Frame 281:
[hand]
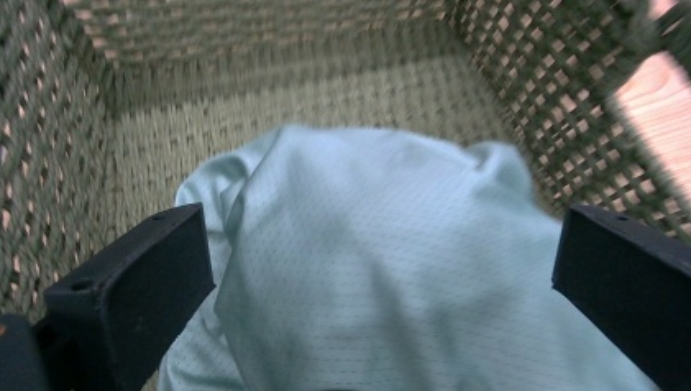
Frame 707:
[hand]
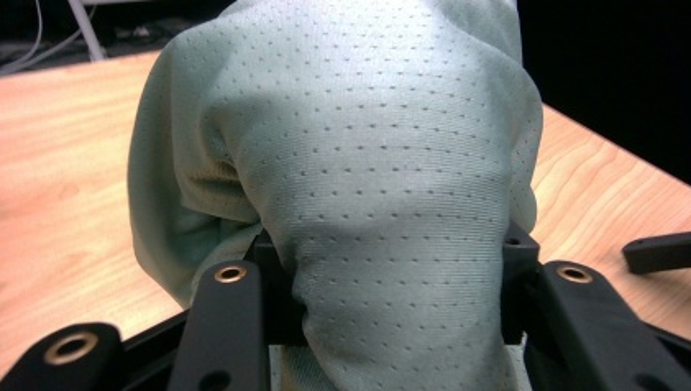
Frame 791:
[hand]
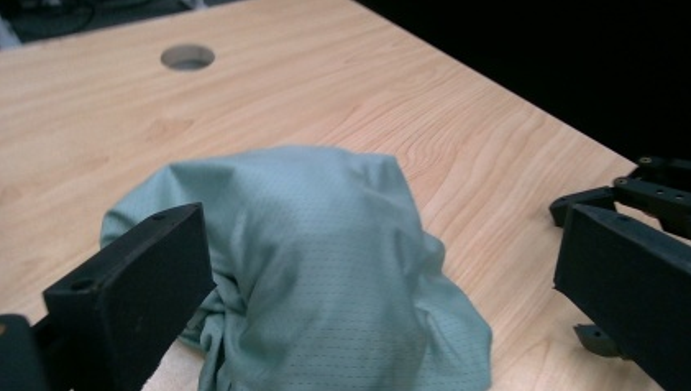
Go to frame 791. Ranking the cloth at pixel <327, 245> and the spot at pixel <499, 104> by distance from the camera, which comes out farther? spot at pixel <499, 104>
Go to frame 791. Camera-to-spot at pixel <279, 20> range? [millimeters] 422
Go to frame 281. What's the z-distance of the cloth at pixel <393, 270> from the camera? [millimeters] 107
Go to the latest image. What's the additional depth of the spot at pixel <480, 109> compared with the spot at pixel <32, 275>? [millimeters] 166
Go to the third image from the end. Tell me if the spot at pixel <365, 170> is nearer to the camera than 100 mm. no
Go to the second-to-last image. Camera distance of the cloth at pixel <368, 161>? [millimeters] 67
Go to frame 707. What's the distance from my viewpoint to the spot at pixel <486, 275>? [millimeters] 70
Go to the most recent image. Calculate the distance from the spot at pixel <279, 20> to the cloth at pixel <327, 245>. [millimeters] 369
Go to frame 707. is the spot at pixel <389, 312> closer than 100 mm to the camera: yes
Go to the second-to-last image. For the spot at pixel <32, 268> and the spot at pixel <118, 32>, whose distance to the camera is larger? spot at pixel <118, 32>
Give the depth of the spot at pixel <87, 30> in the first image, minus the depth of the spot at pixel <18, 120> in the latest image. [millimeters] -52
